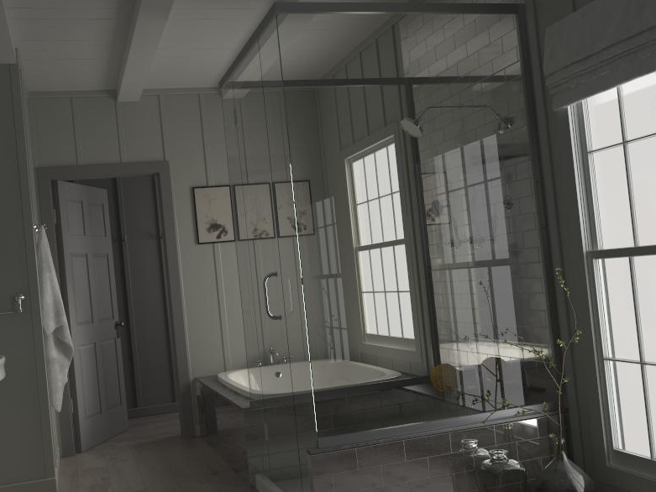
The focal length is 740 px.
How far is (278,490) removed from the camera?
382 cm

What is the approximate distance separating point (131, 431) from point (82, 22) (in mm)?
3490

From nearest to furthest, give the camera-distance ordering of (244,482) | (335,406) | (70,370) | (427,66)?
(335,406), (427,66), (244,482), (70,370)

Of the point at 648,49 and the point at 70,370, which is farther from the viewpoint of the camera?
the point at 70,370

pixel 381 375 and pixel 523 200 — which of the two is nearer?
pixel 381 375

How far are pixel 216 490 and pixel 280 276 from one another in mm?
1541

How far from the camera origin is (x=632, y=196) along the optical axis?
3076mm

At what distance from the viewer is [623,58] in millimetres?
2928

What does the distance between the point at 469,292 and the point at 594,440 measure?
0.82 meters

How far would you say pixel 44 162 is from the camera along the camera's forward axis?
5531 millimetres

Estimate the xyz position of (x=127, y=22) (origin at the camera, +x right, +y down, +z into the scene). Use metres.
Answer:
(-1.19, -1.33, 4.34)

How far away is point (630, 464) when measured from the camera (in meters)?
3.14

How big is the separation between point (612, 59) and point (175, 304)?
12.5 feet

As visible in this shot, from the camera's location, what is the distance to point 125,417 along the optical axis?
6.28 metres

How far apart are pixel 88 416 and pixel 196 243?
1.61 metres

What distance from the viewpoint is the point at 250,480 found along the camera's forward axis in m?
4.21

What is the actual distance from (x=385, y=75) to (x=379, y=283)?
925mm

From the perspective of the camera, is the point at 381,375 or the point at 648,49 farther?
the point at 381,375

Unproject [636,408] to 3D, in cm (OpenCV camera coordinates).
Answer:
(124, 66, 310)

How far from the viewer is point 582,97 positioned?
317cm

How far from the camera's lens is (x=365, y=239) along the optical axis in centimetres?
325

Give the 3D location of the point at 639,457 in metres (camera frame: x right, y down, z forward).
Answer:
(1.25, 0.86, 3.09)

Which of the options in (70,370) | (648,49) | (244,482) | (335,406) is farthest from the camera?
(70,370)
